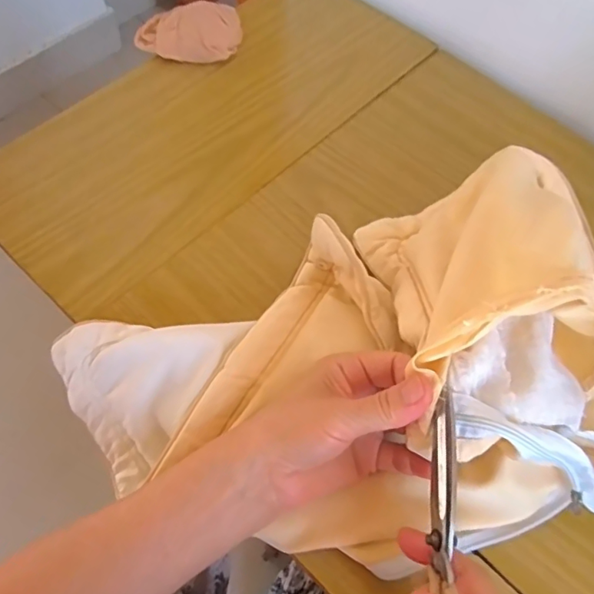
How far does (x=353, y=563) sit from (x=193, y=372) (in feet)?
0.472

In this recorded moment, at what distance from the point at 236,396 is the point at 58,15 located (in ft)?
4.970

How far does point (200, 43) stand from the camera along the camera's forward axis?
46.7cm

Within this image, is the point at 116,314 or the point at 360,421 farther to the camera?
the point at 116,314

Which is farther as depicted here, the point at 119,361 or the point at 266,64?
the point at 266,64

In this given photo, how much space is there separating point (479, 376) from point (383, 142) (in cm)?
26.0

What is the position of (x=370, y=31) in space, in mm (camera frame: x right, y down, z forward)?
(71, -259, 520)

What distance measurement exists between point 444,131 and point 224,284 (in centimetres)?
24.0

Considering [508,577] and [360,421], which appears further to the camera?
[508,577]

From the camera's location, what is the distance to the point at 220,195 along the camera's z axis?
41.1cm

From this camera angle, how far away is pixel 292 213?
407mm

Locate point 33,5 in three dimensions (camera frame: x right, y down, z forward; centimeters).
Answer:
(-69.5, -76.4, 135.8)

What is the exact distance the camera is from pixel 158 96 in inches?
17.95

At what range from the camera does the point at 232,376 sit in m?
0.300

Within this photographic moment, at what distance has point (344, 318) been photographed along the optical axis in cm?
34.6

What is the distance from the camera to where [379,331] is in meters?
0.316

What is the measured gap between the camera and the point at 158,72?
0.470 metres

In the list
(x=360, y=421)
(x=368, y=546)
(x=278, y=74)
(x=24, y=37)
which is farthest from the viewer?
(x=24, y=37)

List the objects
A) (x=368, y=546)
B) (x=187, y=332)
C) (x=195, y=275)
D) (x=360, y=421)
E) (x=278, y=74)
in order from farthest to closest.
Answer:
(x=278, y=74) > (x=195, y=275) > (x=187, y=332) > (x=368, y=546) > (x=360, y=421)

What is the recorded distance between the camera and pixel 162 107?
17.71 inches

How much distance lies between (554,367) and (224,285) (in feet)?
0.710

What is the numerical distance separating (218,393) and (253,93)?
29.4 cm

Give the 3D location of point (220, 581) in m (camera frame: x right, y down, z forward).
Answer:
(-0.084, 0.311, 0.541)
